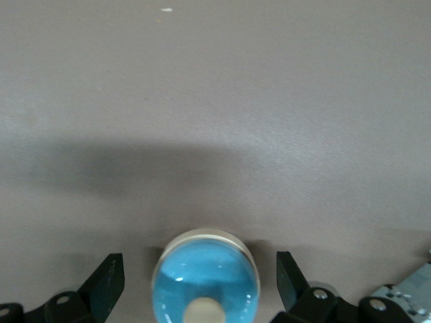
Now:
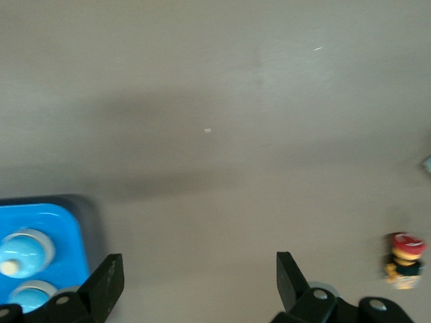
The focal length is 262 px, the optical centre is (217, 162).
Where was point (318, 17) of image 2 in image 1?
out of view
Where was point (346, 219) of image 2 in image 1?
out of view
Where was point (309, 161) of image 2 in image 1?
[112, 234]
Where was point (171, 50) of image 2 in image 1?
out of view
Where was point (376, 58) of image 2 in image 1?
[280, 57]
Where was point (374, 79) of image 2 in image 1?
[272, 95]
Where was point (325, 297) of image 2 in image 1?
on the gripper
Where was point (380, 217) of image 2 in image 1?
out of view
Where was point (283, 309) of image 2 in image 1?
on the gripper
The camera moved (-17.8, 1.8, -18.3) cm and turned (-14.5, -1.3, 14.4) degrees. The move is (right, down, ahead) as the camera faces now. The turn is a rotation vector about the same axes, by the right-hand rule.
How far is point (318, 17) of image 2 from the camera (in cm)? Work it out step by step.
Match in image 1: out of view, so can't triangulate
Depth by eye ≈ 30.6 cm
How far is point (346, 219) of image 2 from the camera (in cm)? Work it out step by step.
Match in image 1: out of view, so can't triangulate
Depth by eye ≈ 37.8 cm
